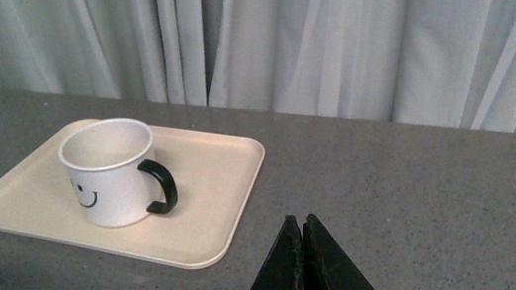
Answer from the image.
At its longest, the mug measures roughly 12.0 cm.
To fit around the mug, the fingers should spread 8.5 cm.
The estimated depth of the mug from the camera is 38.5 cm.
